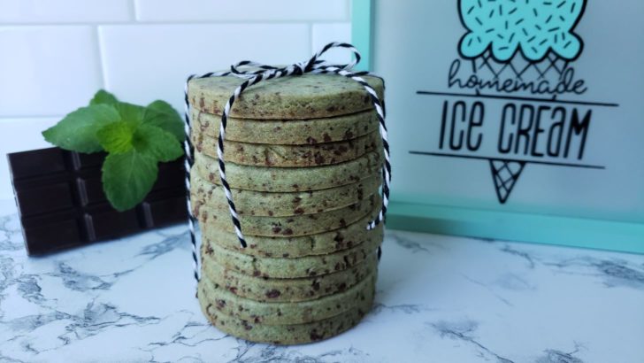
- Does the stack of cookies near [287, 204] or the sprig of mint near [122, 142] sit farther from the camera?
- the sprig of mint
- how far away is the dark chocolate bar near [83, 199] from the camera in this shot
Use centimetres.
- 35 centimetres
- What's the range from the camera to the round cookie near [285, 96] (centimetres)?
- 26 centimetres
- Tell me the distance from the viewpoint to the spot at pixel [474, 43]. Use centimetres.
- 34 centimetres
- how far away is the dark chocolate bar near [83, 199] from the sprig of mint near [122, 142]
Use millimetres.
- 31 millimetres
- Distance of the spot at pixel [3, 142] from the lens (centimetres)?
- 39 centimetres
